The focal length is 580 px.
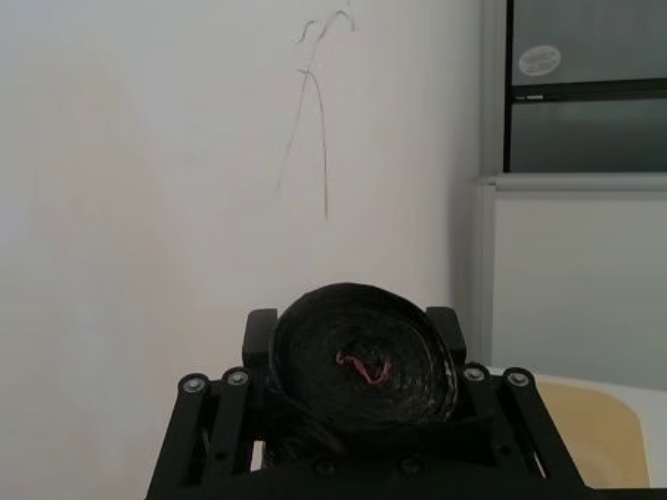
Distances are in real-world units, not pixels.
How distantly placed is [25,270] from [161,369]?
9.7cm

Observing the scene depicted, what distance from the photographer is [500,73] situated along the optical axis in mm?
1213

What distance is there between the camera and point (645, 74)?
124.2 centimetres

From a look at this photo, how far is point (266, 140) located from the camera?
38.5 centimetres

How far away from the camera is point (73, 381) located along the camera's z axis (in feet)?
0.793

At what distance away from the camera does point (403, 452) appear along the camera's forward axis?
0.129 metres

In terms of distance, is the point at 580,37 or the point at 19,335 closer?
the point at 19,335

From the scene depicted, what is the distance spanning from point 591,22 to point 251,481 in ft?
4.529

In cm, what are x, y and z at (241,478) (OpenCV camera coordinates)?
(-1.9, 4.7, 11.6)

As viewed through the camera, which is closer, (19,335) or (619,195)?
(19,335)

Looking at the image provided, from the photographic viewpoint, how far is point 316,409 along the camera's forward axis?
13.9cm

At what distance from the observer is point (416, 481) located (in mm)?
114

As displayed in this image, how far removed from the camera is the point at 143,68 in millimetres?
278

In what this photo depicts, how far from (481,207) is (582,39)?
60.0 centimetres

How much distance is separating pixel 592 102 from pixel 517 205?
55.0 cm

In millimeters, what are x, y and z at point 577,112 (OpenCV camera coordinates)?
(548, -307, 1314)

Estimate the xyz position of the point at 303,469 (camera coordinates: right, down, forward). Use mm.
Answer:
(-6, 46, 119)

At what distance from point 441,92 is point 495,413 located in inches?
29.35

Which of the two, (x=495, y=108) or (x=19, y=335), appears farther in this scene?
(x=495, y=108)

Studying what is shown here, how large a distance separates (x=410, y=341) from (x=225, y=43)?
0.246m

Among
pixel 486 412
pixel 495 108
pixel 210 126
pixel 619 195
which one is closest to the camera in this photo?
pixel 486 412

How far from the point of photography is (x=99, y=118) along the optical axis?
254mm

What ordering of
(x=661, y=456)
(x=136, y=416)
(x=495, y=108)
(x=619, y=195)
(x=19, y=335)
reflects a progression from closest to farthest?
(x=19, y=335)
(x=136, y=416)
(x=661, y=456)
(x=619, y=195)
(x=495, y=108)
